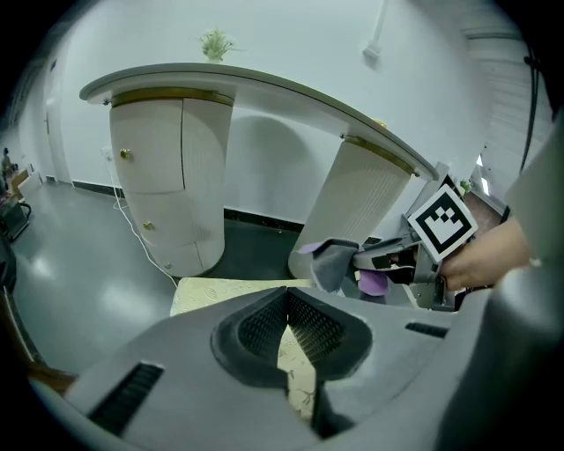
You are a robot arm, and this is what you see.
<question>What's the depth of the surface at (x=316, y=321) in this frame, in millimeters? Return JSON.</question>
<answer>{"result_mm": 71}</answer>
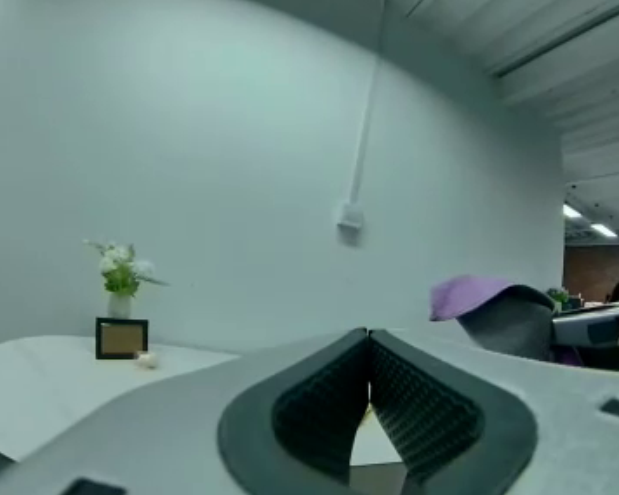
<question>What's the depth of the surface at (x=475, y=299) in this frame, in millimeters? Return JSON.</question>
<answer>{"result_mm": 217}</answer>
